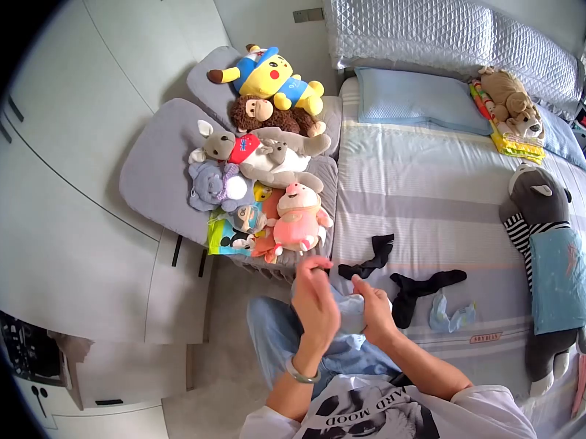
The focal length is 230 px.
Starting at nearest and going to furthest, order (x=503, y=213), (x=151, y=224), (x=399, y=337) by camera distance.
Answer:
(x=399, y=337) < (x=503, y=213) < (x=151, y=224)

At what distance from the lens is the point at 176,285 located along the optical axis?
0.886m

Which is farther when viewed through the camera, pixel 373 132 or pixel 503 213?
pixel 373 132

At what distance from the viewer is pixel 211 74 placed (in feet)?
2.315

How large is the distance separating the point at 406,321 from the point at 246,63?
3.548ft

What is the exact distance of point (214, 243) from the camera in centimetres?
65.1

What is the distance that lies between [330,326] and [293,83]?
92.9cm

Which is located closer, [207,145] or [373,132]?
[207,145]

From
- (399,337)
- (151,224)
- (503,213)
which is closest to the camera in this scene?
(399,337)

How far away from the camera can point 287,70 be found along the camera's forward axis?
82.7 cm

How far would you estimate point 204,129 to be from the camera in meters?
0.580

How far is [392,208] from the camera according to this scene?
69.6 centimetres

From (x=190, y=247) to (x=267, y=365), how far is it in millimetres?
690

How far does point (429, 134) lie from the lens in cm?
80.5

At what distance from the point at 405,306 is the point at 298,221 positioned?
382 millimetres

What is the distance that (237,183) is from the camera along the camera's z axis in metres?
0.636

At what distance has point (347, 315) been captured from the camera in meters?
0.334

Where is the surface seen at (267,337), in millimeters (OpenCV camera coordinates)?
(-79, 322, 561)

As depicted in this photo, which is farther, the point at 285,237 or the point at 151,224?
the point at 151,224

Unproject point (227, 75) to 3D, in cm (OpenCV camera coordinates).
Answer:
(-27.5, -56.2, 72.9)

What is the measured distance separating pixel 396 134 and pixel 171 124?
85.7 centimetres

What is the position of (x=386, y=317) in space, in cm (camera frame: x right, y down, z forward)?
(14.4, 15.5, 31.0)

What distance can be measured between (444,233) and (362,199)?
307 millimetres
